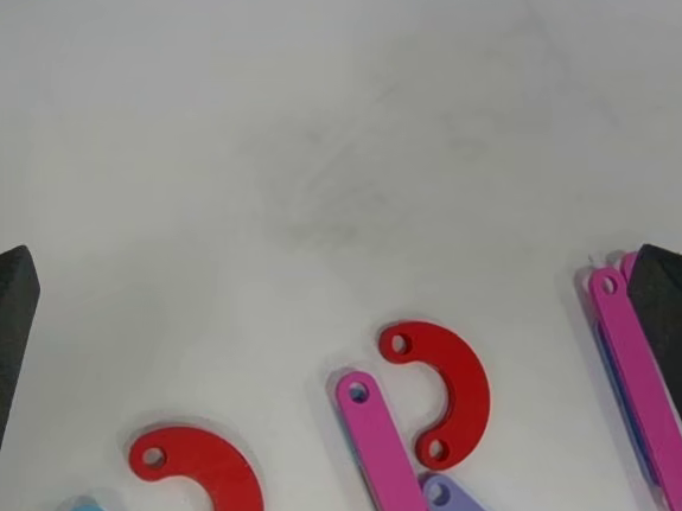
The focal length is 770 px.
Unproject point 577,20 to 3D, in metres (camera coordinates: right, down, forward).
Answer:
(0.130, -0.130, 0.445)

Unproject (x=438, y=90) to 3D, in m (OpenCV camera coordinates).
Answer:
(0.049, -0.084, 0.403)

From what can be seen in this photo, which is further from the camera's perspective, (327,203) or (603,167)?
(603,167)

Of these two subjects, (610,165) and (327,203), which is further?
(610,165)

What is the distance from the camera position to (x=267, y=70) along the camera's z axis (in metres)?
0.375

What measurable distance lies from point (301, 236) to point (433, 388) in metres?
0.093

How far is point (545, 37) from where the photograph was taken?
1.426 feet

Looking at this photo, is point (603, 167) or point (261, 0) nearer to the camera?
point (261, 0)

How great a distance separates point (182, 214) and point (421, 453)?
0.152 metres

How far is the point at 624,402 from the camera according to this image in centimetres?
38.8

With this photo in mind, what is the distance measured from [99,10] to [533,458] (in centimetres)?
29.3

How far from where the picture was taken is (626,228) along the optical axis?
1.369 feet

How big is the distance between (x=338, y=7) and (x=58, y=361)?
0.224m

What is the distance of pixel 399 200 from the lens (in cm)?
37.8

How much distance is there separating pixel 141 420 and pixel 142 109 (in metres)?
0.141

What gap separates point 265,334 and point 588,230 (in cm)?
18.3

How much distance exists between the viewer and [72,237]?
12.67 inches

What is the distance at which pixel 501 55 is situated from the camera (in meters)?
0.422

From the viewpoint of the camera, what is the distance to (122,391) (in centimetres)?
31.2

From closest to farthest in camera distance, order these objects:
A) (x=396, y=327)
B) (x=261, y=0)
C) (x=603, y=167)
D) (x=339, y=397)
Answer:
(x=339, y=397)
(x=396, y=327)
(x=261, y=0)
(x=603, y=167)

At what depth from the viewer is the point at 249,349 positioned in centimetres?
33.4

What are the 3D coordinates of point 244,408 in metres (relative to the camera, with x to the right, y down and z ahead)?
(-0.042, 0.066, 0.326)

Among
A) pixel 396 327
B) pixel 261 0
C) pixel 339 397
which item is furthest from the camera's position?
pixel 261 0
